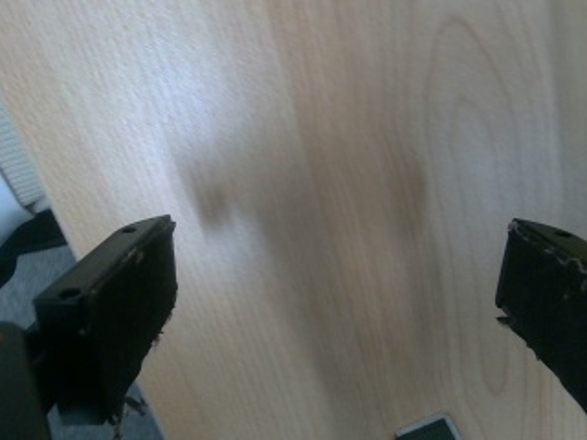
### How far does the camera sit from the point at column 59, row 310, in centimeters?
6.1 centimeters.

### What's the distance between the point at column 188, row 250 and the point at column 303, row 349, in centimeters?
5.3 centimeters.

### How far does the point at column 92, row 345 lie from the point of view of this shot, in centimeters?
6.3 centimeters.

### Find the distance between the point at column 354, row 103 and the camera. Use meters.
0.114 meters.

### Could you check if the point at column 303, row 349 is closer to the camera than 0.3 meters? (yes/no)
Yes.

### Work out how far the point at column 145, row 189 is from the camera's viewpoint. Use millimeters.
122 millimeters.

